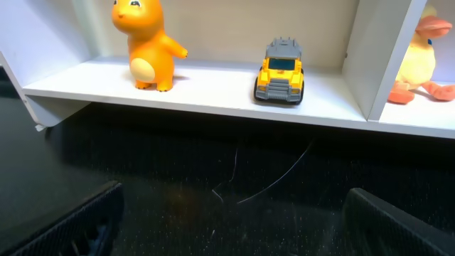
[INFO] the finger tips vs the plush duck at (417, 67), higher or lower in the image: Lower.
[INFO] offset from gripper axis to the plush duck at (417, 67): 0.238 m to the right, then 0.013 m up.
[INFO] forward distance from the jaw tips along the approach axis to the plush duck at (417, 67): 0.246 m.
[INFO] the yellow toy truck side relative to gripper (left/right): Right.
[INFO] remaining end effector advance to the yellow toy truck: 0.208 m.
